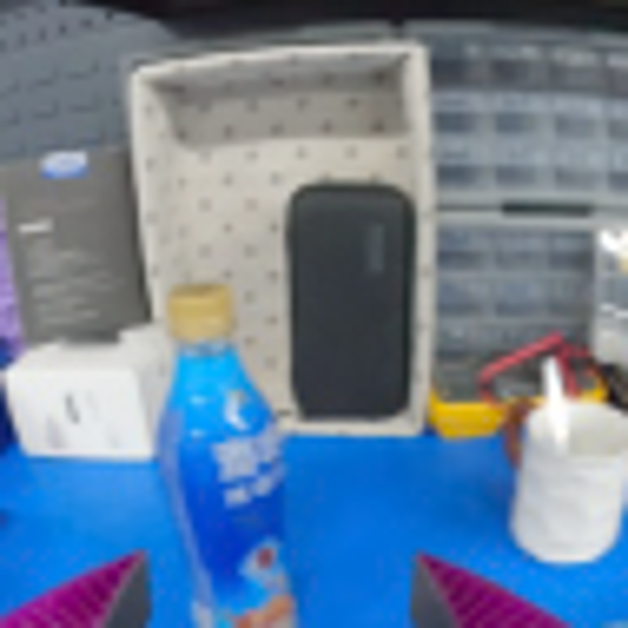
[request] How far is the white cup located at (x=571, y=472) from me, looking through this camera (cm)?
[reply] 32.4 cm
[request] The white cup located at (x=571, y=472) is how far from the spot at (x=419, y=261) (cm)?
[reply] 22.2 cm
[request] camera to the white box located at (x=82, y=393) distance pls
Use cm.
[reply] 49.3 cm
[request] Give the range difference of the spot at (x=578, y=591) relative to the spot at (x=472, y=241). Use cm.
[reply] -23.9 cm
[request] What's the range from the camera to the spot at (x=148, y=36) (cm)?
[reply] 68.7 cm
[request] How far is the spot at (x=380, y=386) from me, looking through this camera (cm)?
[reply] 52.6 cm
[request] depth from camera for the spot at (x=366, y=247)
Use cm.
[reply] 48.1 cm
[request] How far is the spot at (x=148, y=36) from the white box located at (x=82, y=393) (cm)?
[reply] 48.6 cm
